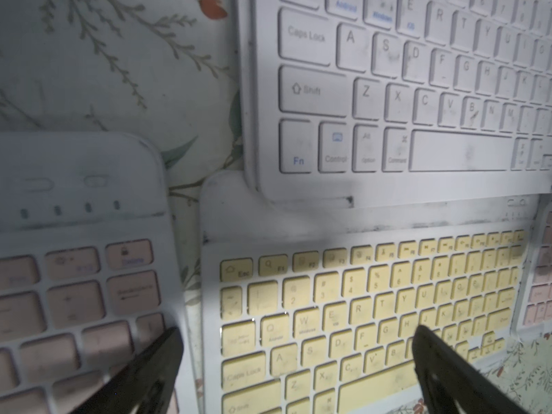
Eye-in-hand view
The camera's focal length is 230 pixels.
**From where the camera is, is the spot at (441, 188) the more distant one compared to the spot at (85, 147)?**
yes

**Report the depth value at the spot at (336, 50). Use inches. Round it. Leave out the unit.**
3

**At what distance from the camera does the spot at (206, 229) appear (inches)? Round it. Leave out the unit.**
4

